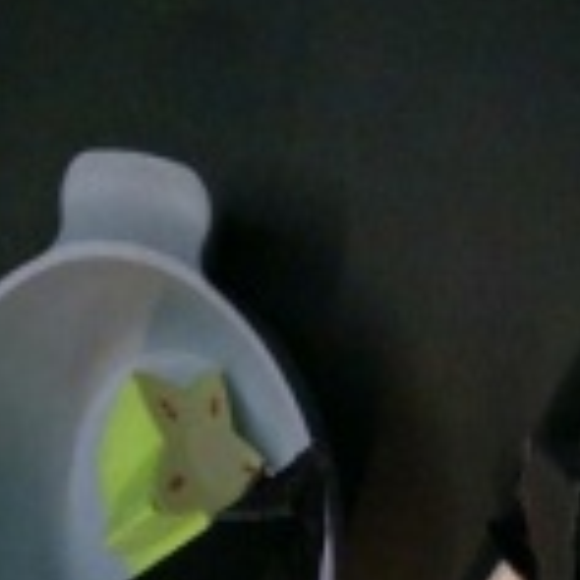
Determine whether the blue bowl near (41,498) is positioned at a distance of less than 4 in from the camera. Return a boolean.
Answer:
False
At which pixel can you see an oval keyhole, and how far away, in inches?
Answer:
No oval keyhole visible.
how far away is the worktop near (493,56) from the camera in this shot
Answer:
8.9 in.
